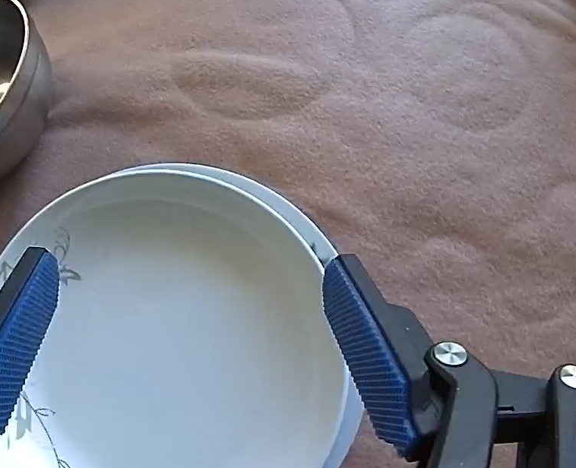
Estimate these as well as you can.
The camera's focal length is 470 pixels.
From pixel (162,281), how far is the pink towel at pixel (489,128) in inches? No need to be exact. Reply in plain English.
I'd say 8 inches.
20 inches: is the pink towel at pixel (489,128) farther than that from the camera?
Nope
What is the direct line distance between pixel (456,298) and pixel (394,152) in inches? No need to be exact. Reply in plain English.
Estimated: 3 inches.
